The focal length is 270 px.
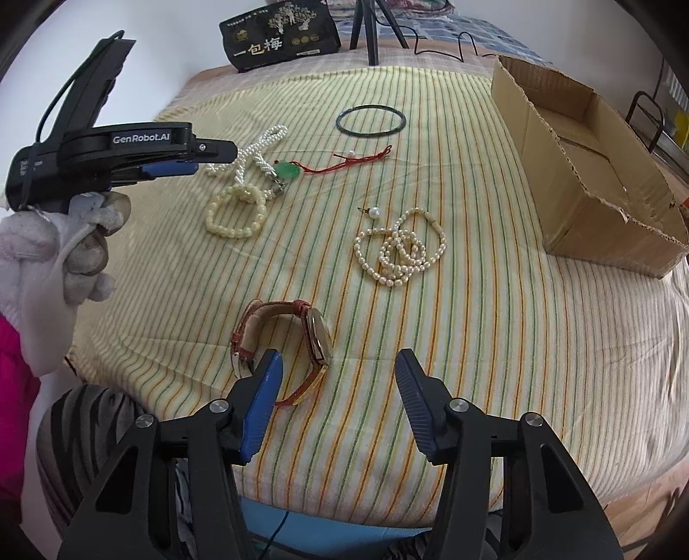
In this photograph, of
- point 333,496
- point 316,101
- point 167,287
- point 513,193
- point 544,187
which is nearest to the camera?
point 333,496

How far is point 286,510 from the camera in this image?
113 mm

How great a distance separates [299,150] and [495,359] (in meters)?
0.231

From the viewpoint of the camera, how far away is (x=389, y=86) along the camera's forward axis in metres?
0.262

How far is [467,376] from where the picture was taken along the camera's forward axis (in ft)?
0.415

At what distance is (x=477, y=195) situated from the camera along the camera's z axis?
0.171 m

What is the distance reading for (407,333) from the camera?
0.467ft

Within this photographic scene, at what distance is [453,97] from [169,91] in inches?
24.98

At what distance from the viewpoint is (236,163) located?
0.232m

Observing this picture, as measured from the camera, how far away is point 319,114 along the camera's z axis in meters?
0.248

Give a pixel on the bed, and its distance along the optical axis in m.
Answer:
(495, 345), 0.130 m

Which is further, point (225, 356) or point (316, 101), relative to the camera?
point (316, 101)

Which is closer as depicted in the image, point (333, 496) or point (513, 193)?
point (333, 496)

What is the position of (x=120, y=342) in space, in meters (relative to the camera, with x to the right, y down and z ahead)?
(-0.195, 0.050, 0.173)

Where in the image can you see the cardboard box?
(581,172)

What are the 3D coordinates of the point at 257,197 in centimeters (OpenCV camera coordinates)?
(-6.8, -7.3, 20.4)

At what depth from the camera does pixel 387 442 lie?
118mm

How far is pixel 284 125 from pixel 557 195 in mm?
268

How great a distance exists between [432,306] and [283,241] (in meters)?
0.108
